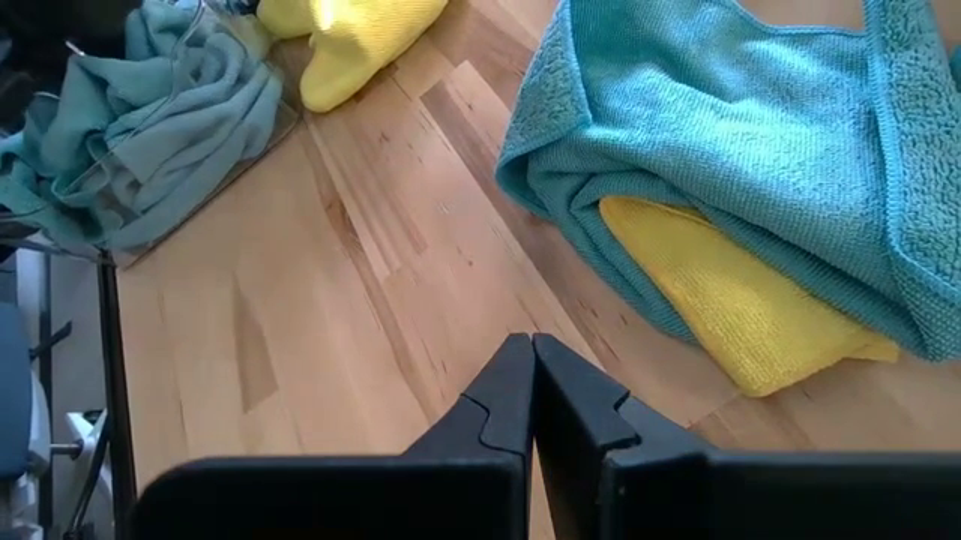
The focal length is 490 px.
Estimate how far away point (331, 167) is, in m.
0.370
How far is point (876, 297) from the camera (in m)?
0.178
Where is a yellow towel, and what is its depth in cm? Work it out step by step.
Position in the image: (738, 300)
Opposite edges: (704, 349), (761, 261)
Span in the image = sqrt((761 - 704)^2 + (349 - 261)^2) = 105 px
True span ≈ 4.4 cm
Distance = focal length * true span / span in the image = 490 * 4.4 / 105 = 20.5 cm
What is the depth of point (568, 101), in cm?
22.9
